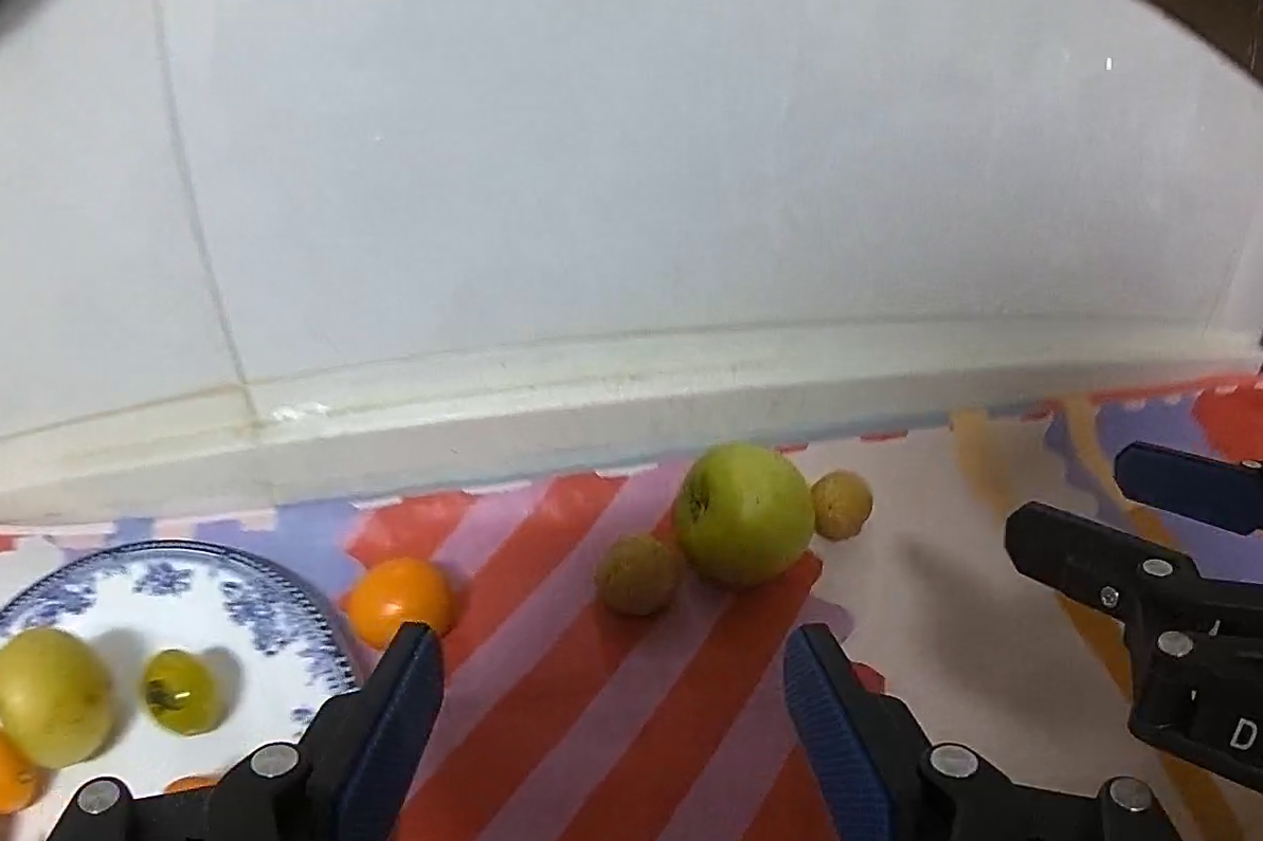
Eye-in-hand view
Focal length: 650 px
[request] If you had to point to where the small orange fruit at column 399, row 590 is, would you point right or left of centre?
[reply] left
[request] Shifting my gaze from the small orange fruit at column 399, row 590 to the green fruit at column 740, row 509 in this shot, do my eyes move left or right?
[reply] right
